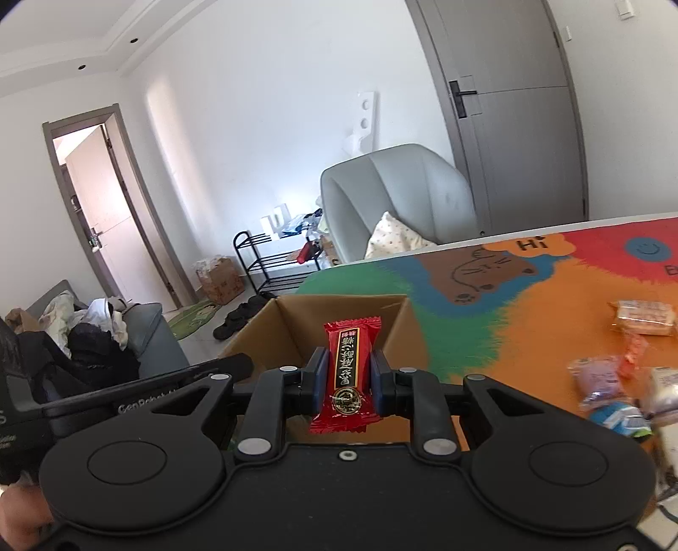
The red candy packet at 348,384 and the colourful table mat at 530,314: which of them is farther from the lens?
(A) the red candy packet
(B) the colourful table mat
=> (B) the colourful table mat
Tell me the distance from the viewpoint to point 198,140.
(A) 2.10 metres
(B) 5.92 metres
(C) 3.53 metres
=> (A) 2.10 metres
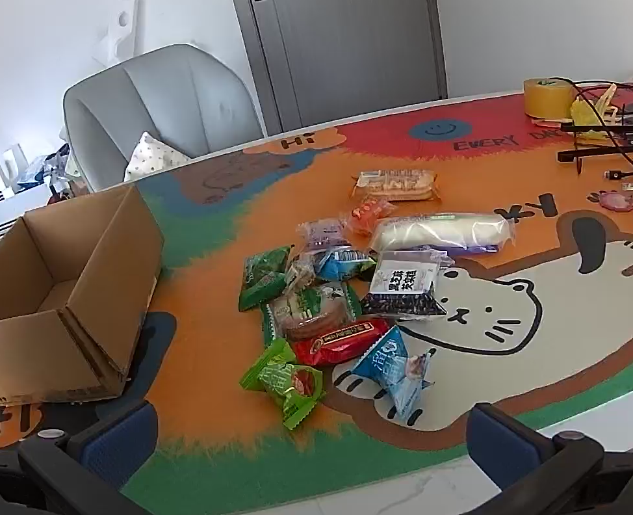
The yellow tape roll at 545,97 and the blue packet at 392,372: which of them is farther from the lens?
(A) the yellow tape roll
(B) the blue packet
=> (A) the yellow tape roll
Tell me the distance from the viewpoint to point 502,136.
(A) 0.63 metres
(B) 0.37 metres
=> (A) 0.63 metres
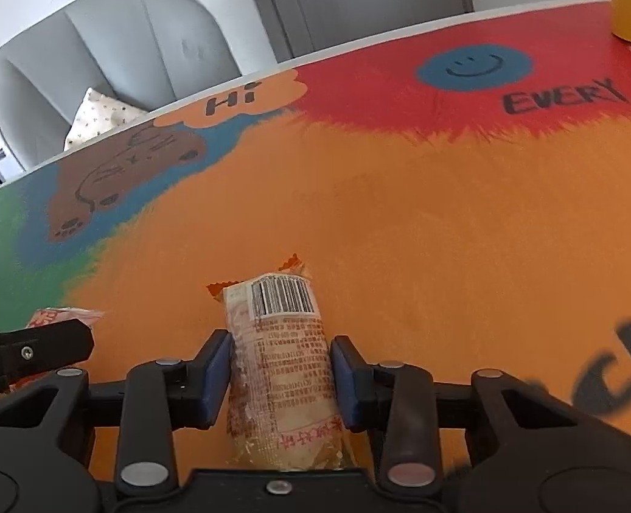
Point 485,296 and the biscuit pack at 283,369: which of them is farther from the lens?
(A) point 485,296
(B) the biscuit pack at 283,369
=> (A) point 485,296
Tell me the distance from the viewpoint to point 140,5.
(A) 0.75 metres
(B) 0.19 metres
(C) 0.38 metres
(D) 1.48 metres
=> (A) 0.75 metres
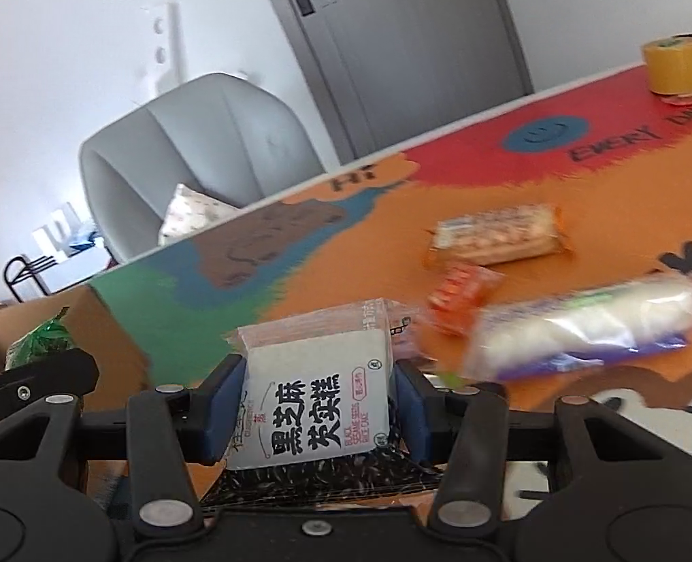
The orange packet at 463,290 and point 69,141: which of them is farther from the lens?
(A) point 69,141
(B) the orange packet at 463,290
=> (A) point 69,141
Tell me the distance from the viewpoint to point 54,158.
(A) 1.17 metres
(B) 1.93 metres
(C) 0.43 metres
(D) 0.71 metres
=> (B) 1.93 metres
